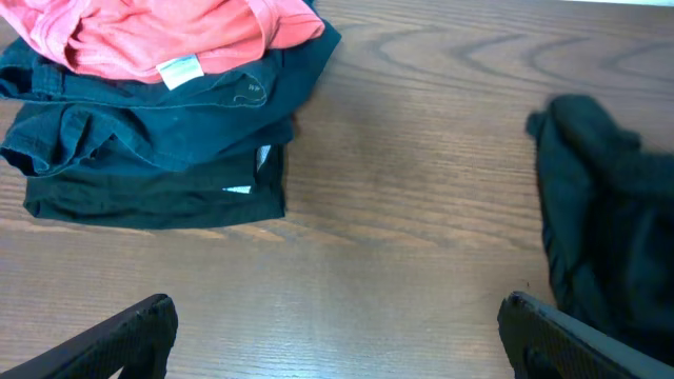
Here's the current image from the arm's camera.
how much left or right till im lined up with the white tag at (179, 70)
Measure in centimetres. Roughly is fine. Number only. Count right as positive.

-13

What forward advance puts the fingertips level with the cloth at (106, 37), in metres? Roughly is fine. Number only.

0.24

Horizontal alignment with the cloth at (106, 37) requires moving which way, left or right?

left

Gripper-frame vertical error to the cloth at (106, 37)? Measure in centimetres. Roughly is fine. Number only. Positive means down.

-6

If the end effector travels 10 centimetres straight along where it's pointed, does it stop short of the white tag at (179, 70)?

yep

